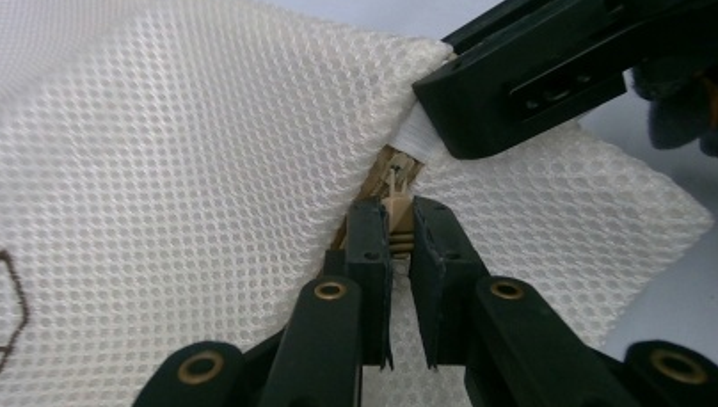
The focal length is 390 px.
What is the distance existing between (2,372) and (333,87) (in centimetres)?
13.3

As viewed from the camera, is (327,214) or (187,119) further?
(187,119)

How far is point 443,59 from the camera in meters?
0.127

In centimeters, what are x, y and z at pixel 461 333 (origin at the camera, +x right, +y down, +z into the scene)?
(2.0, 2.5, 7.5)

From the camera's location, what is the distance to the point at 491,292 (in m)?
0.068

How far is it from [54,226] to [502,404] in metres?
0.150

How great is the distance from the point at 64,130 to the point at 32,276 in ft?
0.177

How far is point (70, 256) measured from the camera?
0.427 ft

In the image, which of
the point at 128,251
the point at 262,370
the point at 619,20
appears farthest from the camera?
the point at 128,251

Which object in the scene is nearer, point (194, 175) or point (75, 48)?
point (194, 175)

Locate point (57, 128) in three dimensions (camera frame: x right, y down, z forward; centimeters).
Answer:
(-11.2, -2.8, 14.2)

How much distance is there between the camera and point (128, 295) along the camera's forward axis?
0.127 meters

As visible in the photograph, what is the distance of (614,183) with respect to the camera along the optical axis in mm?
116

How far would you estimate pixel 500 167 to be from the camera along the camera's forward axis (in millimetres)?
112

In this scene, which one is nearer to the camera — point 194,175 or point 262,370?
point 262,370

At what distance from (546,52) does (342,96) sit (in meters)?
0.064

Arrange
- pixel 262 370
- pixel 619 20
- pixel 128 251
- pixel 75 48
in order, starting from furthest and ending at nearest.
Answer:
pixel 75 48, pixel 128 251, pixel 619 20, pixel 262 370

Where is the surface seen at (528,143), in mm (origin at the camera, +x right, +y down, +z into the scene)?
(56, -20, 126)

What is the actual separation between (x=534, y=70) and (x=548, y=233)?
0.046 m

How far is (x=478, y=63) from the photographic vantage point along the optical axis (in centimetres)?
11.0

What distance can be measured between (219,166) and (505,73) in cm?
10.5

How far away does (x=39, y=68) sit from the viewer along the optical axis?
19.0 centimetres

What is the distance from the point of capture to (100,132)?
146 mm
